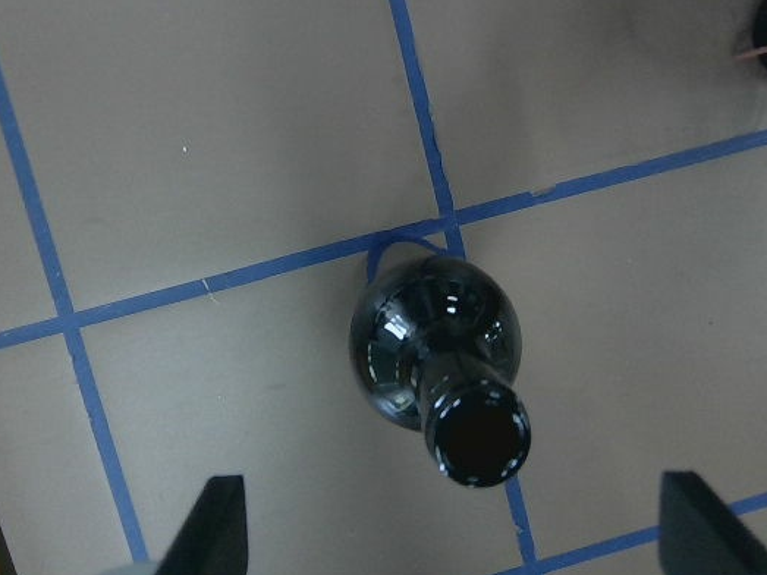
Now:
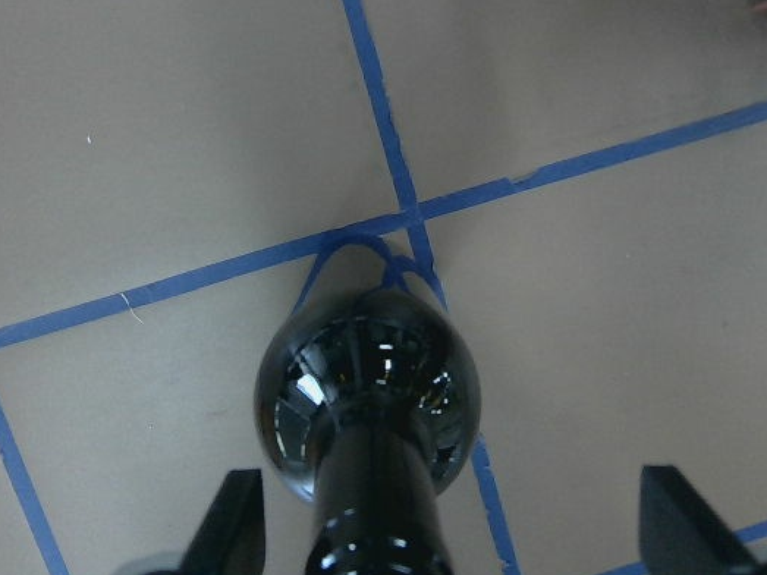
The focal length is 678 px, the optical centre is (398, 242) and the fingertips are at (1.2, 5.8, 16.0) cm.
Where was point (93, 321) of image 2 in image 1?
[177, 303]
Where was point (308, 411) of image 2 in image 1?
[395, 345]
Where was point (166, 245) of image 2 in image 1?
[243, 240]
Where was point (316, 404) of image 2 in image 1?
[400, 339]
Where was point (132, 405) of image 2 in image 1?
[206, 377]
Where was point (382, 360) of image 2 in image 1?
[450, 307]
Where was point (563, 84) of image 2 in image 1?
[577, 115]
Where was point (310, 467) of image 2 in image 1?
[401, 384]
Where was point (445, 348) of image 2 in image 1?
[497, 303]
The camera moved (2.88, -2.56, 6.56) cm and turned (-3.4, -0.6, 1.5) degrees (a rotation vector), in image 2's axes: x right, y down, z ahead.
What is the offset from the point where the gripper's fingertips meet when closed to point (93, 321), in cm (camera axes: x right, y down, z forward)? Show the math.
Match in image 1: (177, 303)
Lens distortion: small
With the camera's turn undone = (177, 303) rotated by (3.4, 0.6, -1.5) degrees = (187, 268)
Parallax in x = 187 − 93 = 94 px
Pixels from centre = 187 − 398 = -211 px
Depth = (focal length × move right − pixels from centre × move ahead) / parallax = (678 × 2.88 − (-211) × 6.56) / 94 = (1952.64 − (-1384.16)) / 94 = 3336.8 / 94 = 35.5 cm
Right of the camera = (x − centre x) × depth / focal length = (93 − 398) × 35.5 / 678 = -16.0 cm
Down from the camera = (y − centre y) × depth / focal length = (321 − 242) × 35.5 / 678 = 4.1 cm
Offset = (right, down, depth) − fingertips = (-16.0, 4.1, 35.5) − (1.2, 5.8, 16.0) = (-17.2, -1.7, 19.5) cm
Is that point where the fingertips would close? no
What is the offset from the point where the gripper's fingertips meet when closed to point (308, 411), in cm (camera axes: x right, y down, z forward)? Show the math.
Match in image 1: (395, 345)
Lens distortion: small
With the camera's turn undone = (395, 345) rotated by (3.4, 0.6, -1.5) degrees = (404, 304)
Parallax in y = 304 − 411 = -107 px
Pixels from centre = 304 − 242 = 62 px
Depth = (focal length × move down − pixels from centre × move ahead) / parallax = (678 × (-2.56) − 62 × 6.56) / (-107) = (-1735.68 − 406.72) / (-107) = -2142.4 / (-107) = 20.0 cm
Right of the camera = (x − centre x) × depth / focal length = (308 − 398) × 20.0 / 678 = -2.7 cm
Down from the camera = (y − centre y) × depth / focal length = (411 − 242) × 20.0 / 678 = 5.0 cm
Offset = (right, down, depth) − fingertips = (-2.7, 5.0, 20.0) − (1.2, 5.8, 16.0) = (-3.9, -0.8, 4.0) cm
Is that point where the fingertips would close? no
